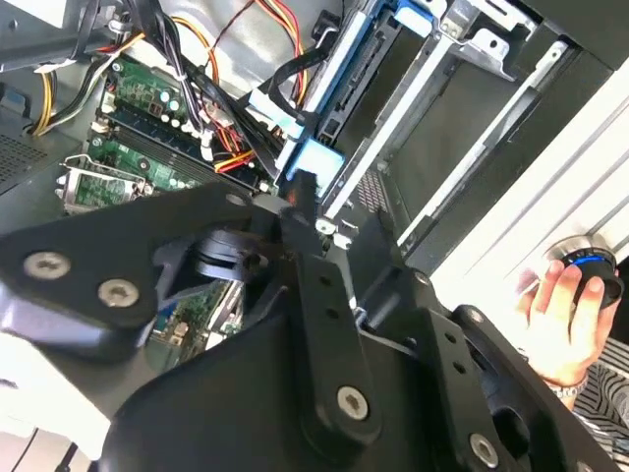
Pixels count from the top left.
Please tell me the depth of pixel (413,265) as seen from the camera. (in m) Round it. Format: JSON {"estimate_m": 0.22}
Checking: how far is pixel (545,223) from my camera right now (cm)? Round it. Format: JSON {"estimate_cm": 40}
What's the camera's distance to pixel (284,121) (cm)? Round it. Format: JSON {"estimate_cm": 18}
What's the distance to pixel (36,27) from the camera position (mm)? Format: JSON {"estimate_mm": 210}
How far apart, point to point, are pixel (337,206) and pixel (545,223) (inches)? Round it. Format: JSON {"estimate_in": 11}
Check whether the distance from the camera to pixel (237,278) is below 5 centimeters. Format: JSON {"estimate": false}
